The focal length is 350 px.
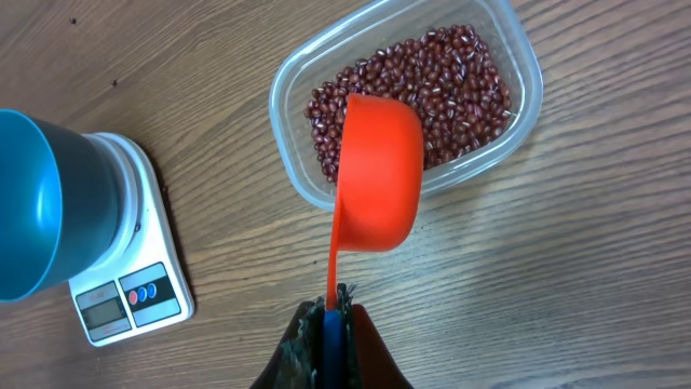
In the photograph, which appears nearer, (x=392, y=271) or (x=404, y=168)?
(x=404, y=168)

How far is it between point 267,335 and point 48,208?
0.908 feet

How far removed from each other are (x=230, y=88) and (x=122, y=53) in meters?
0.165

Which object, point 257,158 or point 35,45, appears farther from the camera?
point 35,45

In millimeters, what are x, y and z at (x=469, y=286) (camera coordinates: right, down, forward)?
(94, 70, 259)

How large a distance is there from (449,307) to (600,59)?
0.200m

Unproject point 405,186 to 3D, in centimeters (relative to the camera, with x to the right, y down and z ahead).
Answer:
(2.1, -0.2, 11.7)

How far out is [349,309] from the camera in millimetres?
86

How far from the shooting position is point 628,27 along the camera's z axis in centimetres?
22.6

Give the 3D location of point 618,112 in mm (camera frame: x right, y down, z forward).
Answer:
(181, -53, 227)

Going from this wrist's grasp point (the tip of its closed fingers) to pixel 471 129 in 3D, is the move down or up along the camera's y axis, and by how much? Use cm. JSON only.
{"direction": "up", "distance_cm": 7.5}

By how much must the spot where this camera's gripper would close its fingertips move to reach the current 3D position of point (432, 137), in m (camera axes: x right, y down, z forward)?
(0.058, -0.070, 0.129)

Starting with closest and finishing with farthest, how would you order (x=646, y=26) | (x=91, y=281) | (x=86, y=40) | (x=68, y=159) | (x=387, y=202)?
(x=387, y=202) → (x=646, y=26) → (x=68, y=159) → (x=91, y=281) → (x=86, y=40)

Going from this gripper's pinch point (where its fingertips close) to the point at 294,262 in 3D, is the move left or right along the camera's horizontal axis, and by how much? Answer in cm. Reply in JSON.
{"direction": "left", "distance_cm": 4.3}

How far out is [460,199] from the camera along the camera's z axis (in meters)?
0.263

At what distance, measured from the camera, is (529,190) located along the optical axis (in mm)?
246

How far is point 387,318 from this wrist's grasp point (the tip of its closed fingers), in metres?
0.202

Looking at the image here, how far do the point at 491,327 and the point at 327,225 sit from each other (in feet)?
0.487

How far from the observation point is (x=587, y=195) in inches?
9.17

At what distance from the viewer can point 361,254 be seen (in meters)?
0.291

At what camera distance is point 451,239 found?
26.4cm

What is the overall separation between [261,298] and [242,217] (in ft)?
0.256

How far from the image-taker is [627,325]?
8.83 inches

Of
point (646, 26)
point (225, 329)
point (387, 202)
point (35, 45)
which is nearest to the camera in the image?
point (387, 202)

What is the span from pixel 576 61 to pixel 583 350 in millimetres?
196

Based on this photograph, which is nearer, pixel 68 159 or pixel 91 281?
pixel 68 159

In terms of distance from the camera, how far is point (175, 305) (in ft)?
1.123
